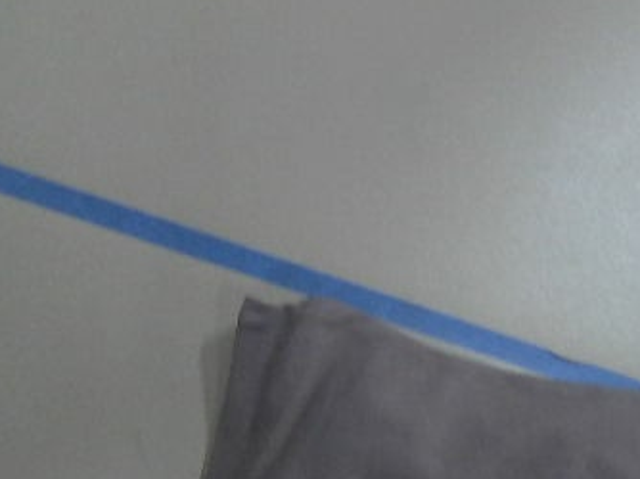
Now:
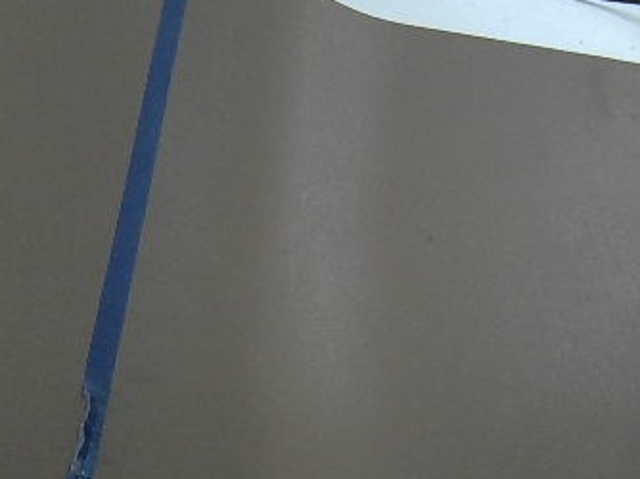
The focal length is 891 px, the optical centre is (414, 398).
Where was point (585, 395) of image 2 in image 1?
out of view
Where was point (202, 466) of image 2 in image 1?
out of view
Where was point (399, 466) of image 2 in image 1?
out of view
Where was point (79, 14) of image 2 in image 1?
out of view
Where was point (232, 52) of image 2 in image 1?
out of view
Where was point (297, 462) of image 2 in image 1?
out of view
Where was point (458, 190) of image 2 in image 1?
out of view
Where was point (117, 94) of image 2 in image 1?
out of view
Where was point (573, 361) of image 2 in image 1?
out of view
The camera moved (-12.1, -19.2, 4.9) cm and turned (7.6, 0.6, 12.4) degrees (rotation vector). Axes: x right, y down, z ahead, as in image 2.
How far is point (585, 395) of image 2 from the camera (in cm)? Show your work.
Same point in image 1: out of view, so can't triangulate
Depth by eye ≈ 35.9 cm
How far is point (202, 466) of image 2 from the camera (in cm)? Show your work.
Same point in image 1: out of view, so can't triangulate
Depth by eye ≈ 32.0 cm
